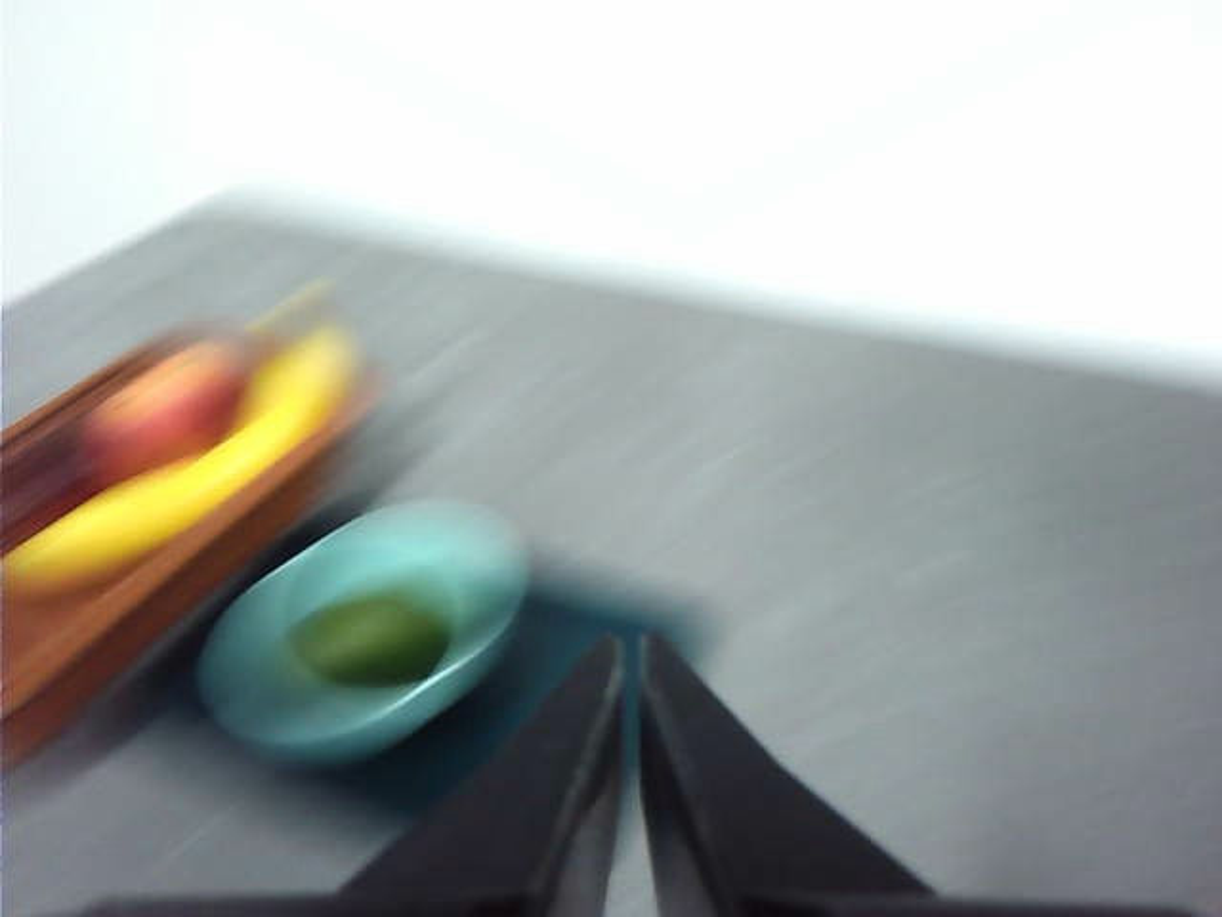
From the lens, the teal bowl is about 18.2 inches away.
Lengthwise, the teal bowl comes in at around 7.4 inches.
